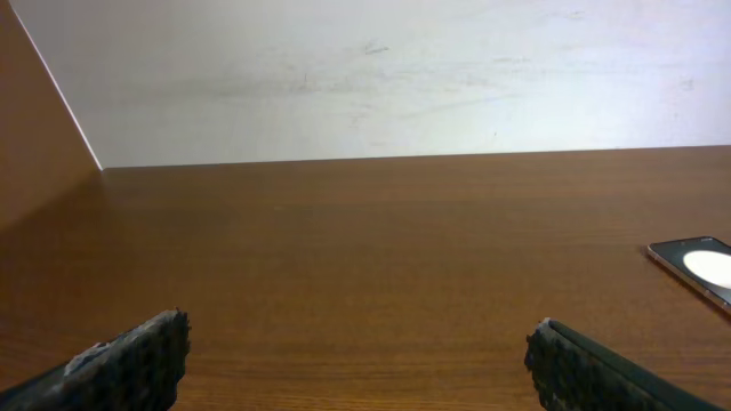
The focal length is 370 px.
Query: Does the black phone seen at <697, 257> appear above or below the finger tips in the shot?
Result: The black phone seen at <697, 257> appears above the finger tips in the shot.
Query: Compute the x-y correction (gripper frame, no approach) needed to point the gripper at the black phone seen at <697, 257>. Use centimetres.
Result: The gripper should go 31.1 cm right and 12.3 cm down.
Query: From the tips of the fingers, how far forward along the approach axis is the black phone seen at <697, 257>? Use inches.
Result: About 8.6 in, forward only.
